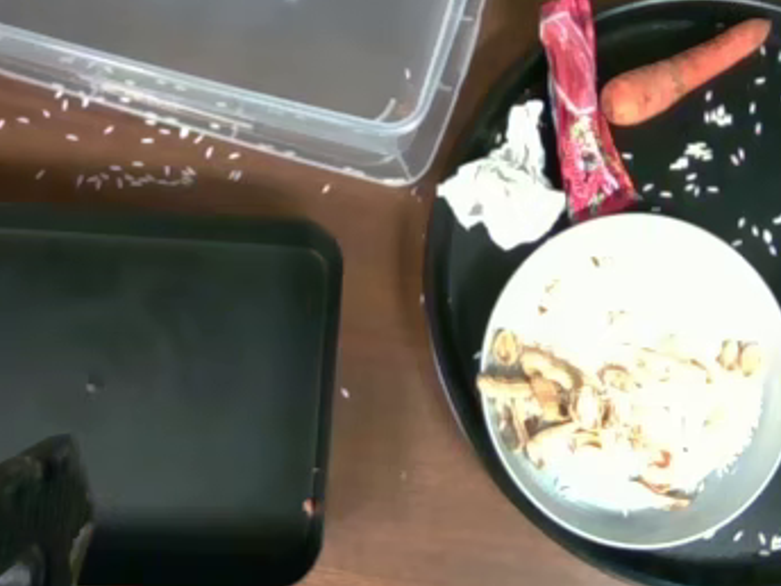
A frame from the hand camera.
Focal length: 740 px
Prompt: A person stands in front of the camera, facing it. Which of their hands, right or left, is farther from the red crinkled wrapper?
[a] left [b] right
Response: b

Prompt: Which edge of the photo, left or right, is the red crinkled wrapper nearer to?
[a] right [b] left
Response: a

